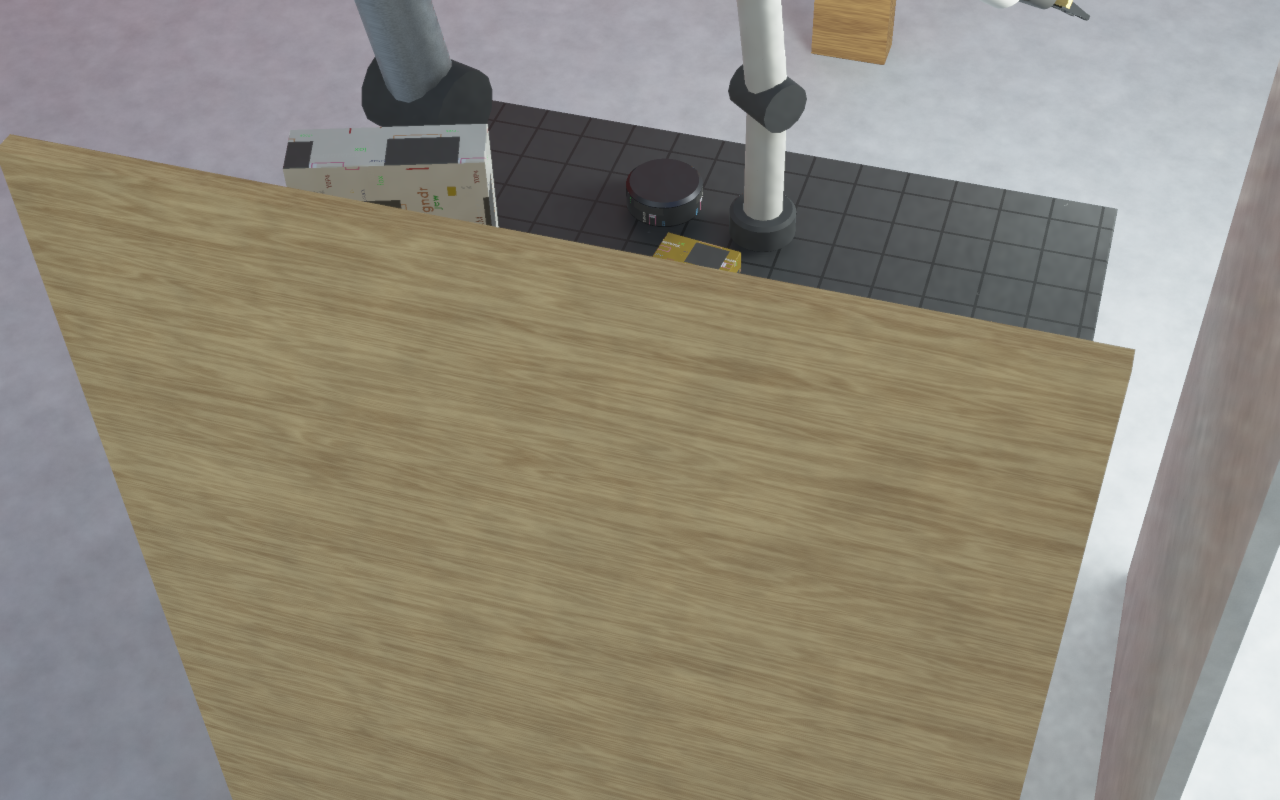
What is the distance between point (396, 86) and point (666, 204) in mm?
334

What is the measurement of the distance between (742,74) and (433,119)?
0.32 meters

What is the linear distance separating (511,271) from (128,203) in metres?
0.29

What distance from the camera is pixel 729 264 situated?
1.80 m

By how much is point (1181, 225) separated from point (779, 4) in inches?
54.88

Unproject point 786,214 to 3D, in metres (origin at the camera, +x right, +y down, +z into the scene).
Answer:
(0.158, -0.200, 1.841)

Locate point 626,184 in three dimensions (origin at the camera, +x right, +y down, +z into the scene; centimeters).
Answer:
(-1.5, -23.8, 188.7)

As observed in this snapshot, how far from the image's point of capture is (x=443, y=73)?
1688mm

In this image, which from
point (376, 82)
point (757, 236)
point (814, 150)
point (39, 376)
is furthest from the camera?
point (814, 150)

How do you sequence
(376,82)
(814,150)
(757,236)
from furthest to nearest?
(814,150) > (757,236) > (376,82)

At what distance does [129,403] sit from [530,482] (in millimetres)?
348

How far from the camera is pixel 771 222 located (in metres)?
1.83

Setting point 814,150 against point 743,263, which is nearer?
point 743,263

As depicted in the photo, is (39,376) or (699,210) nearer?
(699,210)

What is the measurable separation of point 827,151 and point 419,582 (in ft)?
5.61

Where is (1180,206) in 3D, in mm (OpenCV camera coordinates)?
(900, -322, 2846)

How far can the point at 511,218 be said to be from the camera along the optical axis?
6.234 ft

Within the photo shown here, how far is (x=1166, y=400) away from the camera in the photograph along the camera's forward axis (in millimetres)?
2538

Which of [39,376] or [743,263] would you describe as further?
[39,376]

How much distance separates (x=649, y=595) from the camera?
135.8 centimetres

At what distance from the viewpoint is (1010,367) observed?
1.07 meters

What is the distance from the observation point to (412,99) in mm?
1695

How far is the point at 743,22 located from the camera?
165.6cm
